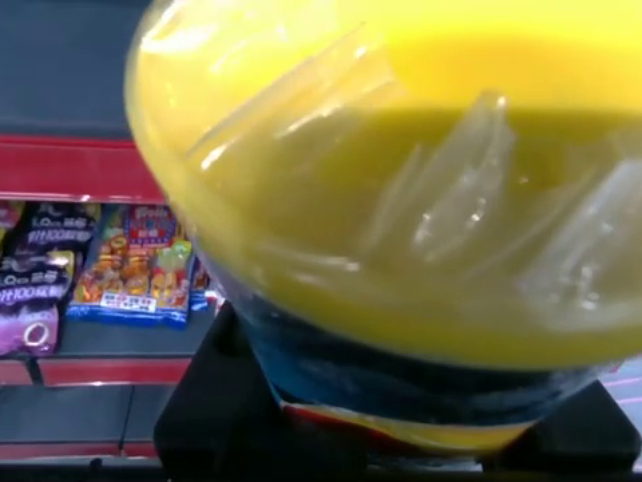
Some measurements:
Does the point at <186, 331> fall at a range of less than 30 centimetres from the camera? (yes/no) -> no
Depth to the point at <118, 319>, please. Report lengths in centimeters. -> roughly 62.0 centimetres
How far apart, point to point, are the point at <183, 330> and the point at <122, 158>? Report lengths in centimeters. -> roughly 40.6 centimetres
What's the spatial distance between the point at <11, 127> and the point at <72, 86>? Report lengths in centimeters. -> roughly 4.8 centimetres
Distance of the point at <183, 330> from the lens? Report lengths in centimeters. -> roughly 63.0 centimetres
